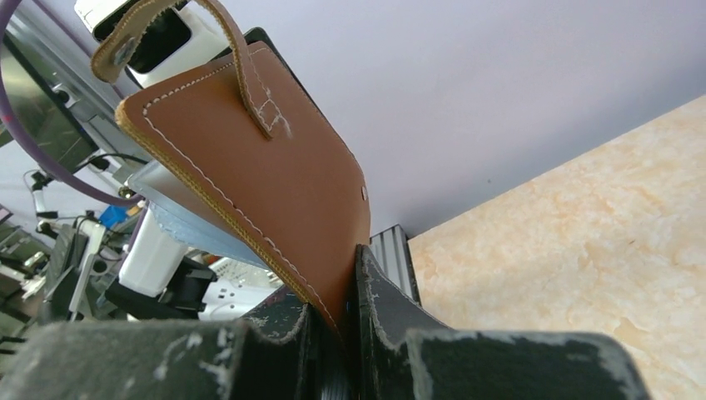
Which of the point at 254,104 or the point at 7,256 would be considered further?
the point at 7,256

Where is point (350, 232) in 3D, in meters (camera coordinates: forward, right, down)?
(0.127, -0.001, 0.011)

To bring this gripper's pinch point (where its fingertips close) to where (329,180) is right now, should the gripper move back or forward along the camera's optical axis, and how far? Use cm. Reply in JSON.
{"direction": "back", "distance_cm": 2.3}

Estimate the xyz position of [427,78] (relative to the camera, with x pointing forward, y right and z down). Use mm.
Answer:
(620, 128, -214)

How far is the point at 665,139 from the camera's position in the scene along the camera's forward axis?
0.568m

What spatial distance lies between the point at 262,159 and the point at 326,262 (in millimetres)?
34

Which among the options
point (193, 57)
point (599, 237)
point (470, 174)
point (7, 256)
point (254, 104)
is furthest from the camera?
point (7, 256)

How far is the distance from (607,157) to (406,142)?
1.126 feet

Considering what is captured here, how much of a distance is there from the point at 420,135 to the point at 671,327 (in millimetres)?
451

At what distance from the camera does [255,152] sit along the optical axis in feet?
0.311

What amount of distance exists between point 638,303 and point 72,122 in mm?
773

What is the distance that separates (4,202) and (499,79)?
376.5cm

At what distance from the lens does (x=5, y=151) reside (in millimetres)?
2851

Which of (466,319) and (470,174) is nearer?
(466,319)

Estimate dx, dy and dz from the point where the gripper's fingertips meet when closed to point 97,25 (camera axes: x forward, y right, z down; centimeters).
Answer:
(3.1, -12.5, -11.0)

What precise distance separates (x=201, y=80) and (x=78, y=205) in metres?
3.838

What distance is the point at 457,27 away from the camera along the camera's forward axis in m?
0.574

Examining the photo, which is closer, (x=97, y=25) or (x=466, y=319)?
(x=97, y=25)

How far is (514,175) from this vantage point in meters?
0.731

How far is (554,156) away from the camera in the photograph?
27.79 inches

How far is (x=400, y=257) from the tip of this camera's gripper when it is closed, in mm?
592

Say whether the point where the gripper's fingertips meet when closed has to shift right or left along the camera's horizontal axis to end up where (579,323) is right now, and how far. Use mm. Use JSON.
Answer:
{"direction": "right", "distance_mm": 292}

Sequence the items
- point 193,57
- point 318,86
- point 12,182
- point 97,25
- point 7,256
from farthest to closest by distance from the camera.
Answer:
point 12,182 → point 7,256 → point 318,86 → point 193,57 → point 97,25

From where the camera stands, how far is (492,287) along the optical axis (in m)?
0.562

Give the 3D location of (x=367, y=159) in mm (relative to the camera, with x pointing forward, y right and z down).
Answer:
(711, 28, -84)

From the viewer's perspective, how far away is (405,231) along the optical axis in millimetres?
815

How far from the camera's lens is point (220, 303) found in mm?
482
